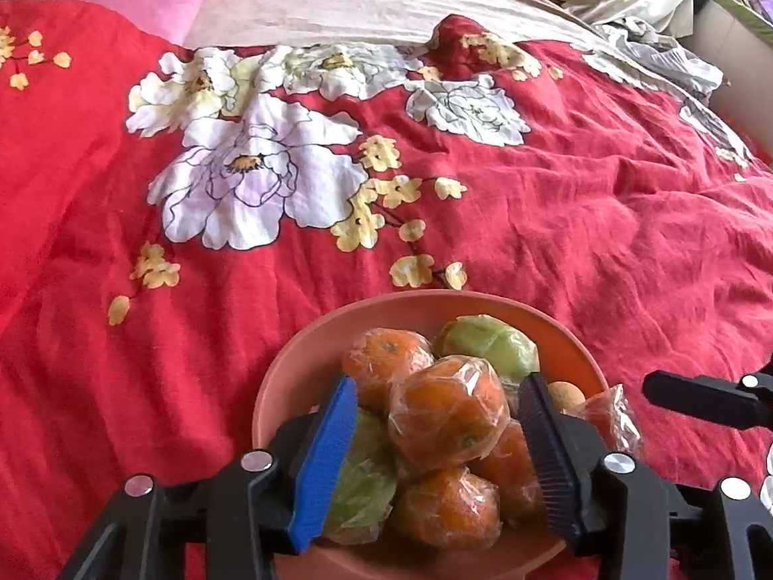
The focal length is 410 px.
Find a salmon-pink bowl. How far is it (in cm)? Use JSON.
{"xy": [330, 574], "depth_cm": 11.8}
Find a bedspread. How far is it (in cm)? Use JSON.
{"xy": [126, 215], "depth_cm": 21.0}
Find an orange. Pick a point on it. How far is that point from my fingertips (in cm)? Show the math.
Where the fingertips would meet: at (434, 393), depth ~ 13.1 cm
Orange: at (448, 412), depth ~ 12.8 cm
Ahead = object depth - fingertip depth = 12.8 - 13.1 = -0.3 cm
Right of the fingertips ~ 0.5 cm
Down from the fingertips ~ 0.6 cm
Total distance = sqrt(ahead**2 + right**2 + down**2) = sqrt((-0.3)**2 + 0.5**2 + 0.6**2) = 0.8 cm
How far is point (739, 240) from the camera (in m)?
0.262
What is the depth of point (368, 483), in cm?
12.7
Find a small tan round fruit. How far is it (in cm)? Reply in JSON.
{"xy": [567, 396], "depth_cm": 17.1}
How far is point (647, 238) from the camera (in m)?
0.255
